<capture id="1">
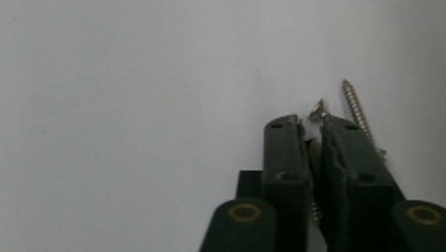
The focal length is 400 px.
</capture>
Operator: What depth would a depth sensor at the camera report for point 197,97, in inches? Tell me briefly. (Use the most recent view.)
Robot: It's about 4.6 inches away.
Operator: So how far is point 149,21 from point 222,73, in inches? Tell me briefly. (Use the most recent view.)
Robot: About 1.1 inches.
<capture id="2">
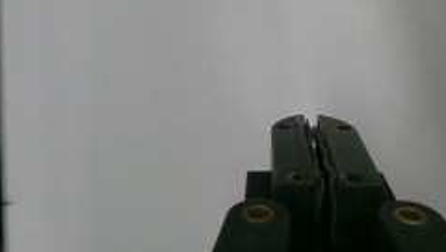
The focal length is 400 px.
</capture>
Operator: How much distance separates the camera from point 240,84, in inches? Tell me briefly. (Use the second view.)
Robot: About 6.0 inches from the camera.
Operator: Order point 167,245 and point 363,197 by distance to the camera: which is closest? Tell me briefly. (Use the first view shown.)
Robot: point 363,197
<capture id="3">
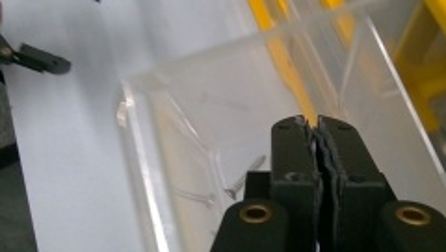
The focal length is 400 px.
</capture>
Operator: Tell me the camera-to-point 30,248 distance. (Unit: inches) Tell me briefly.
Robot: Close to 20.5 inches.
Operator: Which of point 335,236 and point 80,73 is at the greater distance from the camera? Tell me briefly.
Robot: Point 80,73 is deeper.
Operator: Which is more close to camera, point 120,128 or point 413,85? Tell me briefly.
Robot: That would be point 413,85.
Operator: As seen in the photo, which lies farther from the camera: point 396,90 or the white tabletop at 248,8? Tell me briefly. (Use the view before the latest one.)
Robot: The white tabletop at 248,8 is the farther one.
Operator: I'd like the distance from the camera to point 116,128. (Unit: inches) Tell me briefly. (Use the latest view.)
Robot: Point 116,128 sits about 17.5 inches away.
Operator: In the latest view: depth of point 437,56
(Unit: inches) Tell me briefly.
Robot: Depth: 6.5 inches.
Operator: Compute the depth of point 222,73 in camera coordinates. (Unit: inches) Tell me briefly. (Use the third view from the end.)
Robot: It's 4.6 inches away.
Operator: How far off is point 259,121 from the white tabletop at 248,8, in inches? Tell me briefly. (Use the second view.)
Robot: Just about 1.8 inches.
